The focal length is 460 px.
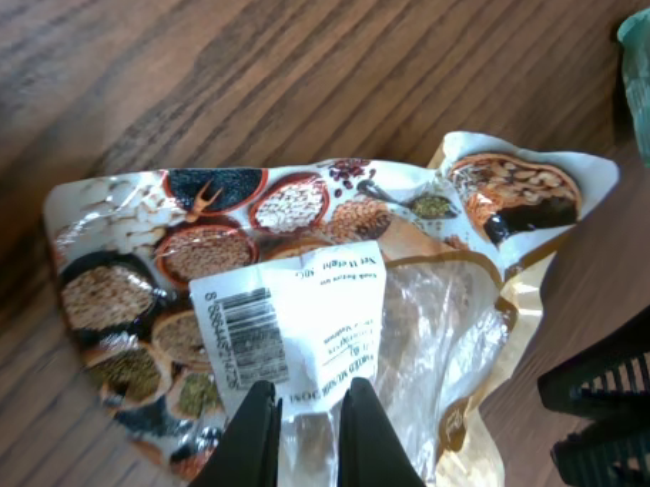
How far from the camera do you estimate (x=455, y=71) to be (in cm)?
16.8

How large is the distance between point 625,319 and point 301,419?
0.246 metres

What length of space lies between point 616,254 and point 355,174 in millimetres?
209

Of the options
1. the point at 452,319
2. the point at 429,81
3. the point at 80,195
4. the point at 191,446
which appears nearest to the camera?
the point at 80,195

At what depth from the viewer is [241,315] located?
10.4 cm

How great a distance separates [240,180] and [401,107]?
0.076 m

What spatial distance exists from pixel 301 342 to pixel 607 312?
0.227 meters

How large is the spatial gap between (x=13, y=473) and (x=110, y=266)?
59 millimetres

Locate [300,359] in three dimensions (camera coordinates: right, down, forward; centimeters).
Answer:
(-0.6, 2.8, 11.0)

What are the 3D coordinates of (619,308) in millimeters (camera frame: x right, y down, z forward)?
(166, 37, 276)

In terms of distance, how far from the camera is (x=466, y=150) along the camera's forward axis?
0.135 meters

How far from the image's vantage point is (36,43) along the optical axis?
9.4cm

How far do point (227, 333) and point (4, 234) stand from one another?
0.054 meters

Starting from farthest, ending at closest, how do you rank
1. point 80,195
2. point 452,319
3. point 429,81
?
point 429,81 → point 452,319 → point 80,195

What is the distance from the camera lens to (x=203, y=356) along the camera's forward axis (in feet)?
0.342

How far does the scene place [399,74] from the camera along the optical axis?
15.3cm

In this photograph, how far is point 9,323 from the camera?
0.099 metres

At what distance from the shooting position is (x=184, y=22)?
11.1cm

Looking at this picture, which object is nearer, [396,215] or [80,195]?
[80,195]

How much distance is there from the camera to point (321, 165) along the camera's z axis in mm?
112

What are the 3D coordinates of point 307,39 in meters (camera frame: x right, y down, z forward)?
(-0.005, -0.058, 0.131)

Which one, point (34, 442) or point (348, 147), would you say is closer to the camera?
point (34, 442)

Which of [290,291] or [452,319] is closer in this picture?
[290,291]
